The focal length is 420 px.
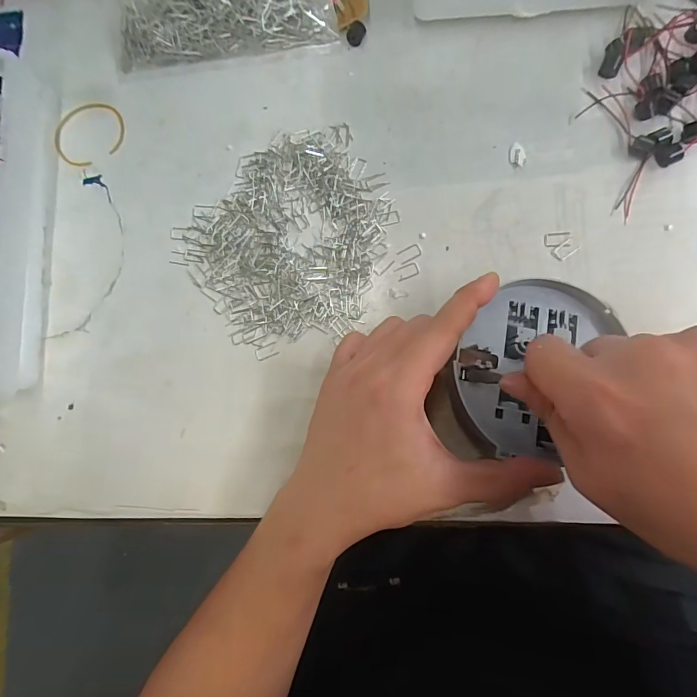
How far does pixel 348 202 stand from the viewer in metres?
0.29

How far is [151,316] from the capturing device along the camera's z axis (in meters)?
0.30

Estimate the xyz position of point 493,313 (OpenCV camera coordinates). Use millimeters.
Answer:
(86, -21, 252)

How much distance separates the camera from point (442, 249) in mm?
282

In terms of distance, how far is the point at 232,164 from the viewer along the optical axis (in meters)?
0.31

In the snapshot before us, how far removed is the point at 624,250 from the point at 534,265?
5.5 centimetres

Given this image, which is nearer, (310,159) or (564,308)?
(564,308)

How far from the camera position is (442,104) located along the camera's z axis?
0.961 feet

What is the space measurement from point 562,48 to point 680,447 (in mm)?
276

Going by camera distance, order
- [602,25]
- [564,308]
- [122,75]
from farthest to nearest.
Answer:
[122,75] → [602,25] → [564,308]

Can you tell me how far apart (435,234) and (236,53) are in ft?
0.66

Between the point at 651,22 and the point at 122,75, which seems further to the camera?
the point at 122,75

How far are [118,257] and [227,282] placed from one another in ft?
0.28

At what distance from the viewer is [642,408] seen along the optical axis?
14.8 cm

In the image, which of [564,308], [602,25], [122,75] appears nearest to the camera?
[564,308]

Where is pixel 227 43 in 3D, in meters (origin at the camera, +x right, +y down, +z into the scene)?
(-0.088, -0.223, 0.310)

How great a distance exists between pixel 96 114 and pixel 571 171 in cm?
34.5

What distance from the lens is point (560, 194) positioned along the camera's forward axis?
10.82 inches

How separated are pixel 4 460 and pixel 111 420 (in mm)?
86

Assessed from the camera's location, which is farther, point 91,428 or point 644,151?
point 91,428

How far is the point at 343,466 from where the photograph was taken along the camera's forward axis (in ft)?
0.69

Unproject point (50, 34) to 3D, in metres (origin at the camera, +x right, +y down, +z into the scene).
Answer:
(-0.237, -0.250, 0.338)

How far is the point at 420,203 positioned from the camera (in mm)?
288
